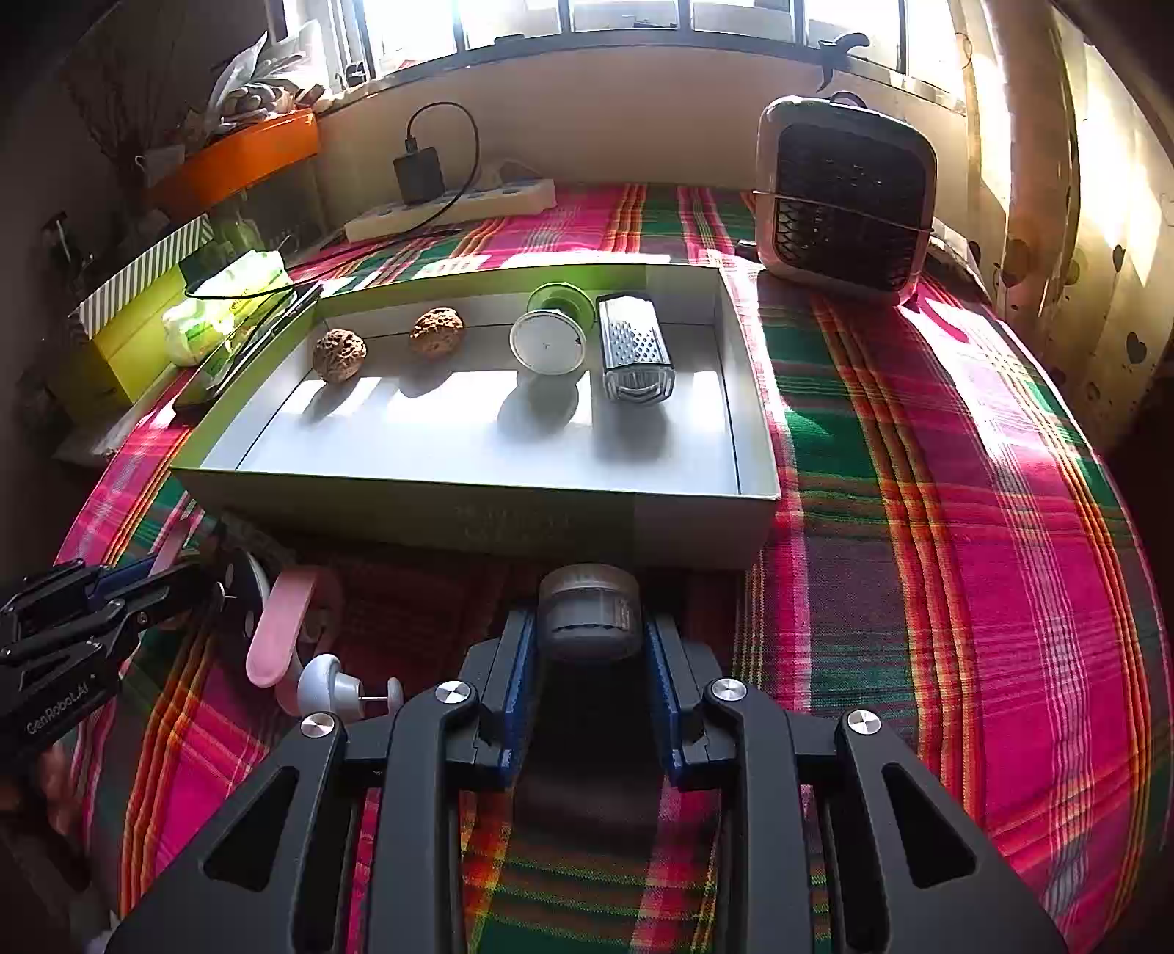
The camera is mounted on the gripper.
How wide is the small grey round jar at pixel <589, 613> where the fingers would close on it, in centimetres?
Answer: ~2.6 cm
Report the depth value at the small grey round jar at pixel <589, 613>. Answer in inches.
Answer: ~4.1 in
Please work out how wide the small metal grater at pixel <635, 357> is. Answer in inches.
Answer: ~1.0 in
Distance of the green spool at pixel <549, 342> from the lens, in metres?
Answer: ~0.188 m
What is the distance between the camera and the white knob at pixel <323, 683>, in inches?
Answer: ~3.8 in
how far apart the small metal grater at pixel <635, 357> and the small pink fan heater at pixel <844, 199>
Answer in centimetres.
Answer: ~18.2 cm
